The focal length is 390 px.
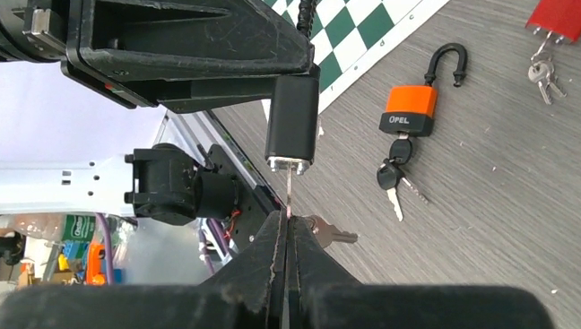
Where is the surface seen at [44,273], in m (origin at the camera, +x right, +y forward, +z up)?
(-0.813, 1.269, -0.361)

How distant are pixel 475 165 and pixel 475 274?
8.6 cm

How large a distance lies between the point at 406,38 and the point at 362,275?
23.5 centimetres

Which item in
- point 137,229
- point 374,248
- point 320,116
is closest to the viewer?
point 374,248

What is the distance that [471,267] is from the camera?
0.979 feet

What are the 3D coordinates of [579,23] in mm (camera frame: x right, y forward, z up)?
(195, 259, 95)

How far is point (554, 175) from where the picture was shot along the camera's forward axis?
0.877 ft

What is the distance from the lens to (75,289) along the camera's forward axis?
3.4 cm

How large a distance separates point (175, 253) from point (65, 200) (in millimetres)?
280

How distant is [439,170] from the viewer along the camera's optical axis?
33.2cm

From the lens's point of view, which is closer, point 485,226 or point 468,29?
point 485,226

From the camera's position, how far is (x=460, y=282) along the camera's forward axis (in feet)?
0.993

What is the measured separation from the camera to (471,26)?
33.1 cm

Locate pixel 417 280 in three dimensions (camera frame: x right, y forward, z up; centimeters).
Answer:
(11.0, 33.1, -10.0)

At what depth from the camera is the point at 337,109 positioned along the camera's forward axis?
0.433 meters

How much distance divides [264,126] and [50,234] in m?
0.537

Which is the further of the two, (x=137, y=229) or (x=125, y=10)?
(x=137, y=229)

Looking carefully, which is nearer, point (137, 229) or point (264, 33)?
point (264, 33)

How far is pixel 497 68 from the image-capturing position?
309 millimetres

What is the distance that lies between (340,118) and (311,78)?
28.6 centimetres

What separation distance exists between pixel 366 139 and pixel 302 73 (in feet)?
0.851

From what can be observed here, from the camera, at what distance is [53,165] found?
1.376 ft

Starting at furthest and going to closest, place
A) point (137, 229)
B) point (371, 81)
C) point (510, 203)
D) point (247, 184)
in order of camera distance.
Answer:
point (137, 229), point (247, 184), point (371, 81), point (510, 203)
